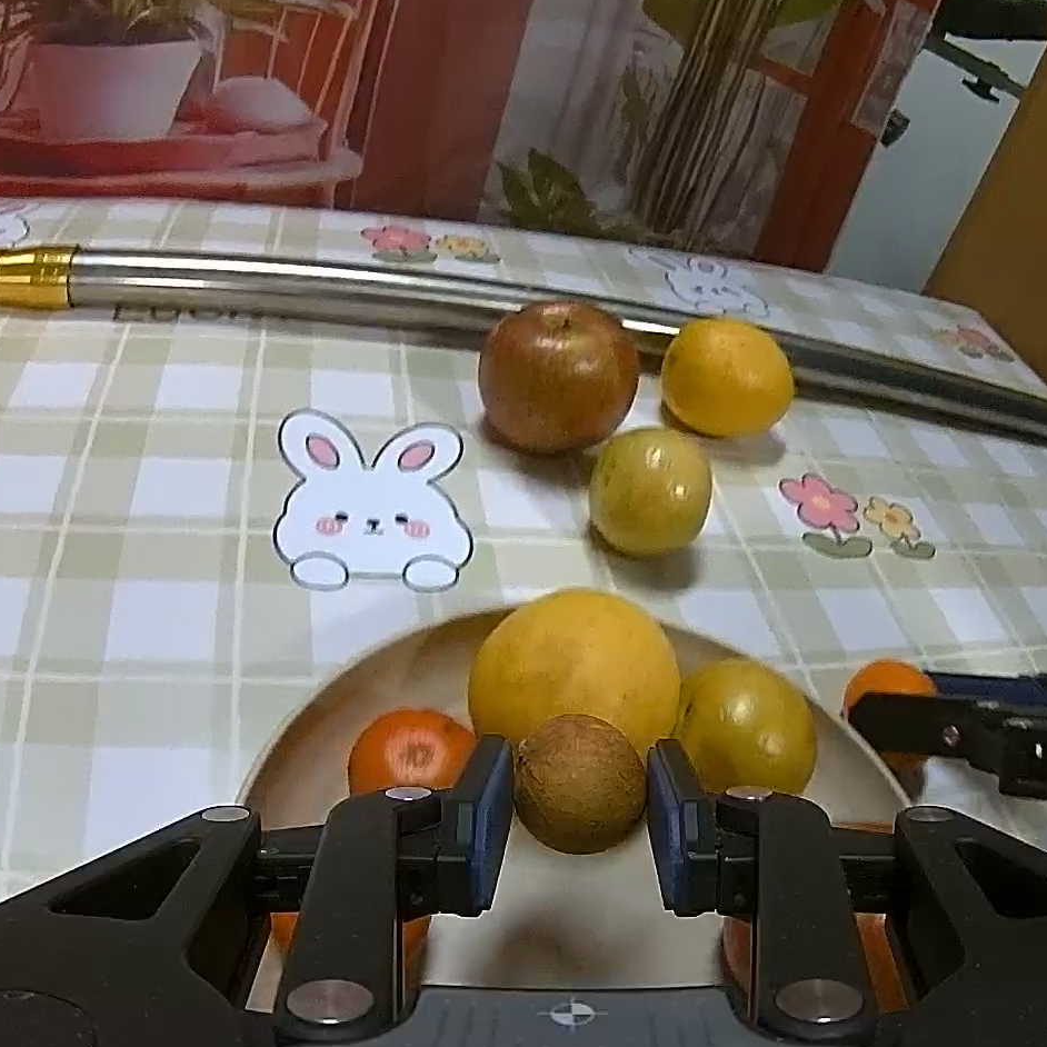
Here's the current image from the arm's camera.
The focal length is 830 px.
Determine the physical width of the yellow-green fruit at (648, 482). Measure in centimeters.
4.4 centimeters
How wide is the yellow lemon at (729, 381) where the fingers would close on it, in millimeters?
61 millimeters
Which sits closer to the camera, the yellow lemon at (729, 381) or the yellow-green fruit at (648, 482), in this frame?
The yellow-green fruit
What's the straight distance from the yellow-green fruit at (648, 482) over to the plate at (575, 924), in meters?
0.153 meters
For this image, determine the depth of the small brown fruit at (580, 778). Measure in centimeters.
13.7 centimeters
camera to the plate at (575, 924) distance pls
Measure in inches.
8.1 inches
